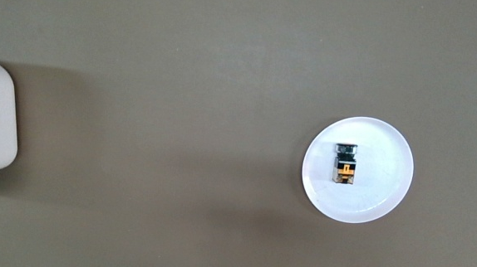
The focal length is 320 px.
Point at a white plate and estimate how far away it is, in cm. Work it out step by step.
Location: (384, 159)
Edge pixels: (318, 209), (397, 130)
Span in pixels = sqrt((397 - 318)^2 + (209 - 130)^2) = 112 px
Actual span: about 18.6 cm
Depth = focal length * actual span / span in pixels = 320 * 18.6 / 112 = 53.1 cm
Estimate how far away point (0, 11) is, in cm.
55.7
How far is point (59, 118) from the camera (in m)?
0.589
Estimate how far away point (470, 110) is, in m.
0.523
